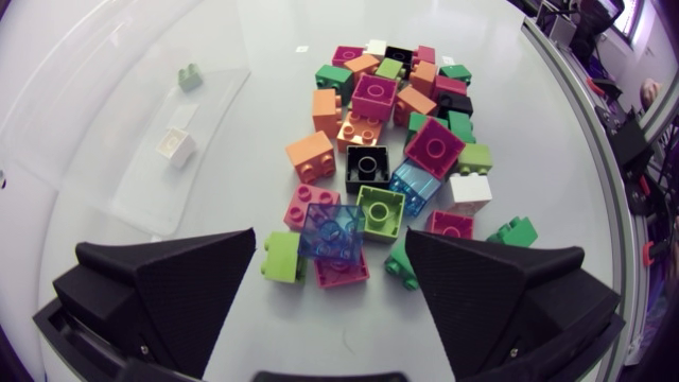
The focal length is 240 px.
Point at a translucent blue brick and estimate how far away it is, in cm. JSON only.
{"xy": [331, 240], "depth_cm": 13.2}
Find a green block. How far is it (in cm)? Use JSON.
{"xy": [380, 202], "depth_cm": 16.7}
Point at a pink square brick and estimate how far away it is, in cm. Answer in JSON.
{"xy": [435, 148], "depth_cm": 15.4}
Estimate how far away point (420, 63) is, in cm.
21.3
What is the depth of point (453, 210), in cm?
15.5
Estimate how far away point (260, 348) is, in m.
0.134
